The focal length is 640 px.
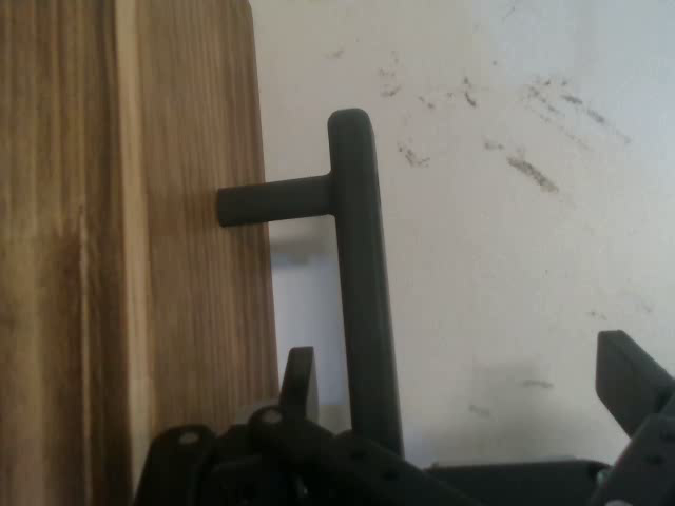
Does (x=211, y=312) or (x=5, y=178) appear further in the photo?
(x=211, y=312)

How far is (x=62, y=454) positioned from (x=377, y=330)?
9.1 centimetres

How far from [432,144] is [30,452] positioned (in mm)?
191

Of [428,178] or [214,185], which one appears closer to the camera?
[214,185]

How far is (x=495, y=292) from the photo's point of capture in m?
0.258

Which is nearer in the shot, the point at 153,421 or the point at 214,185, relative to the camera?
the point at 153,421

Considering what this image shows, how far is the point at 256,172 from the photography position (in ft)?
0.883

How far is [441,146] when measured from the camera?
0.270 m

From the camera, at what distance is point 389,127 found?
274mm

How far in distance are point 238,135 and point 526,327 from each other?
0.447ft

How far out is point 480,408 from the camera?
253mm

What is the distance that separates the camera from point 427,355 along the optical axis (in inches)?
10.19

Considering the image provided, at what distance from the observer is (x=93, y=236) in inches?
5.96

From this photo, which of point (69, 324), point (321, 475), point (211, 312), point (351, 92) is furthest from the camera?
point (351, 92)

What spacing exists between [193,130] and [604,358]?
13.8 cm

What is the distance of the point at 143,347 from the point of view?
15.5cm

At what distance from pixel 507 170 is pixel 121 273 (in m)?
0.168

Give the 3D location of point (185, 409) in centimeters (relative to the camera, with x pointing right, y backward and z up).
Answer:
(-4.2, -17.4, -4.3)

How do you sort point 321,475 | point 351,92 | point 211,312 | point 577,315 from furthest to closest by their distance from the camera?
point 351,92, point 577,315, point 211,312, point 321,475

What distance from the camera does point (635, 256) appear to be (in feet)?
0.821

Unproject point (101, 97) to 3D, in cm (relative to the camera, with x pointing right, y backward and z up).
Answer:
(-5.8, -15.8, 3.8)

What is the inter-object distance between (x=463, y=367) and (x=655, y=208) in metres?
0.097

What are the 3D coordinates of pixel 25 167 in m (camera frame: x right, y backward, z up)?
(-0.073, -0.151, 0.020)
